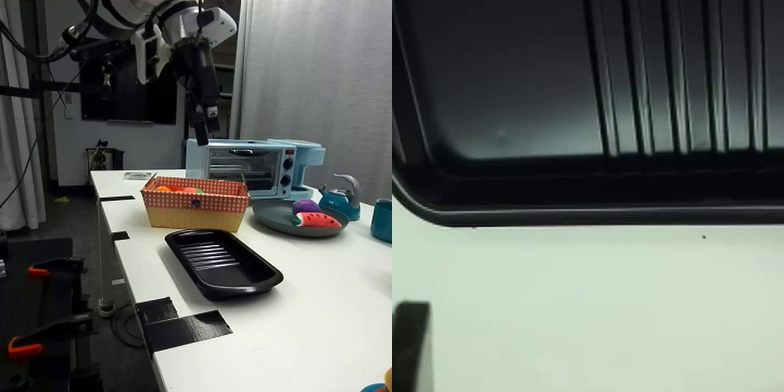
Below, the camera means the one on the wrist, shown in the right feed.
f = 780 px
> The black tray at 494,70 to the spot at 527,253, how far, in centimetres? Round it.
roughly 11 cm
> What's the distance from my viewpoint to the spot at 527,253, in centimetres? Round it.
roughly 44 cm
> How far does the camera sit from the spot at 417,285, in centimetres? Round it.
roughly 47 cm
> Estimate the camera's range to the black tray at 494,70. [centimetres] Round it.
roughly 39 cm
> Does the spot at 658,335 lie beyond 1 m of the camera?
no
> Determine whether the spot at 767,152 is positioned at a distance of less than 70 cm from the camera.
yes
